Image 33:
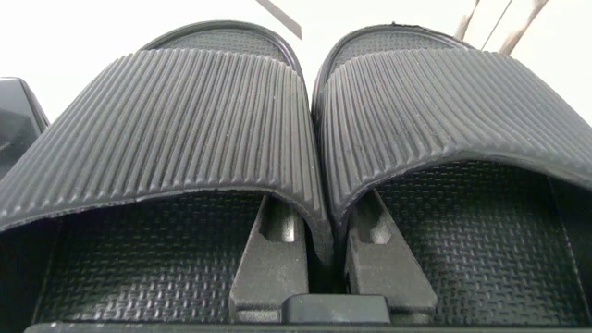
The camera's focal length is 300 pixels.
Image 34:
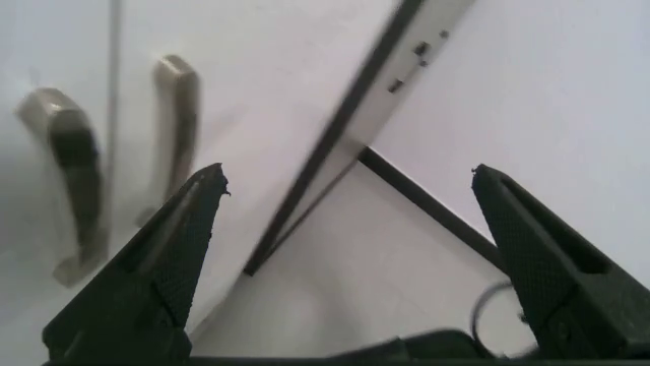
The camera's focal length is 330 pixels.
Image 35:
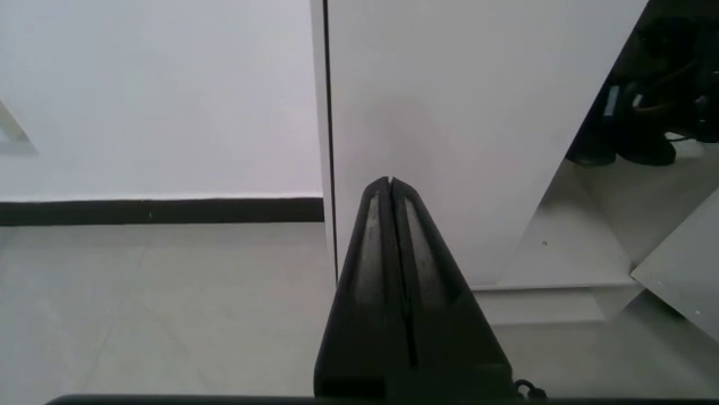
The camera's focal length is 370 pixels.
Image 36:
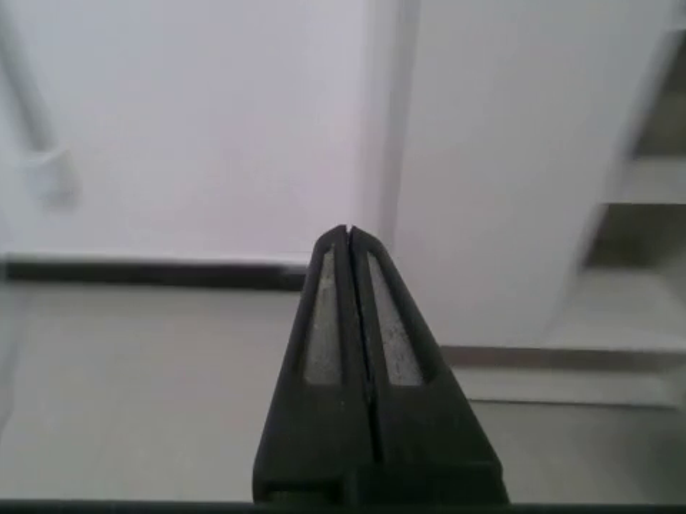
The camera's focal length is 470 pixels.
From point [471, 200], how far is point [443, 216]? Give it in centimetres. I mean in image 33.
1.2 centimetres.
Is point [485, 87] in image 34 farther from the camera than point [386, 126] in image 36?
Yes.
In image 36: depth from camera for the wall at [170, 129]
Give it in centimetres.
61.0 centimetres.
